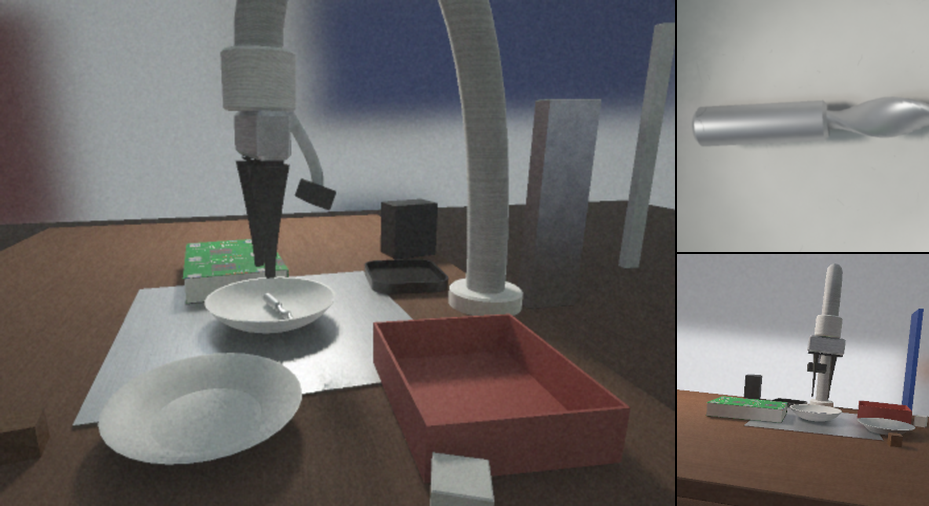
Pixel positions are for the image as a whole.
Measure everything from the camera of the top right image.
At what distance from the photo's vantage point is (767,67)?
0.133 meters

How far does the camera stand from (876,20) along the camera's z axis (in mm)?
124

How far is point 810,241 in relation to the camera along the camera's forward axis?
0.152m

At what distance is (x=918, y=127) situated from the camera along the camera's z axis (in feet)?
0.406

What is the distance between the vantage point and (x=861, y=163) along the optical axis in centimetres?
14.0

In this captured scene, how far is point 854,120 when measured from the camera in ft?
0.398

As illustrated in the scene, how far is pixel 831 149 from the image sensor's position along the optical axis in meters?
0.139

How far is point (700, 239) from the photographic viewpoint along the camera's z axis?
0.145 meters
